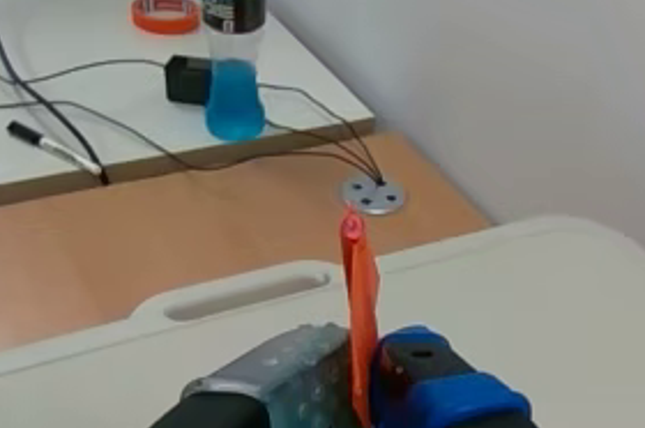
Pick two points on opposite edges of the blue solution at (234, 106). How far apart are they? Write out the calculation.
Real span ≈ 8.7 cm
Endpoints: (234, 60), (234, 139)
Apparent span = 139 − 60 = 79 px
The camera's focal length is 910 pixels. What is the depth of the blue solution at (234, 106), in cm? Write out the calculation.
Distance = focal length × real span ÷ apparent span = 910 × 8.7 ÷ 79 = 100.2 cm
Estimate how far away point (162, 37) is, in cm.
118.0
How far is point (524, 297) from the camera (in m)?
0.574
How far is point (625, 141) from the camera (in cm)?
80.2
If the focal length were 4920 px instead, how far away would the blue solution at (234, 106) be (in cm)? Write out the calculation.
Distance = focal length × real span ÷ apparent span = 4920 × 8.7 ÷ 79 = 541.8 cm
